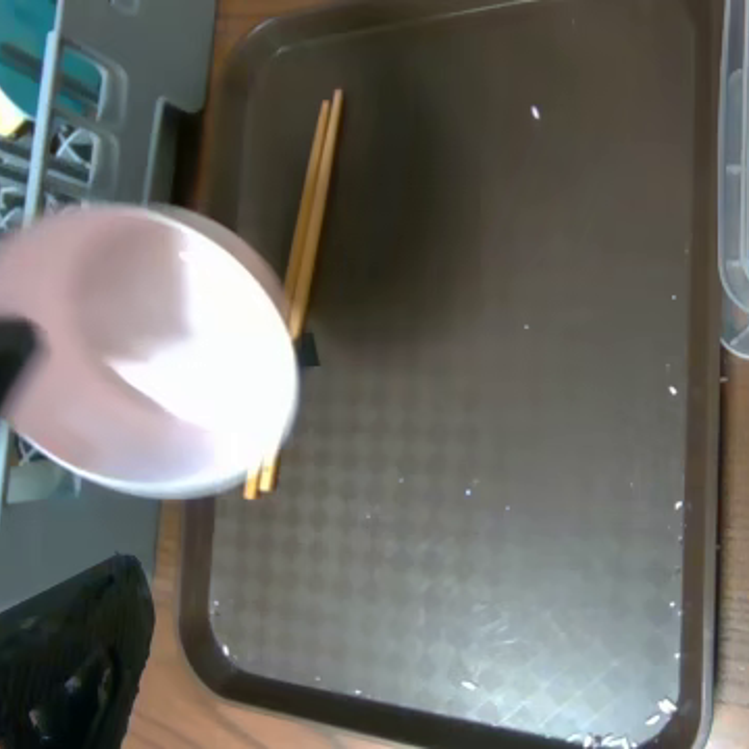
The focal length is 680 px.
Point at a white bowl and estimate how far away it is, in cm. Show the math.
Location: (155, 388)
Edge pixels: (108, 207), (163, 497)
Size in pixels = sqrt((163 - 108)^2 + (497 - 207)^2) = 295 px
True size: about 11.8 cm
Distance = focal length * true size / size in pixels = 680 * 11.8 / 295 = 27.2 cm
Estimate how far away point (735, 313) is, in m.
0.308
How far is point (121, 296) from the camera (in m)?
0.270
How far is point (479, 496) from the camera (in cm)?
34.7
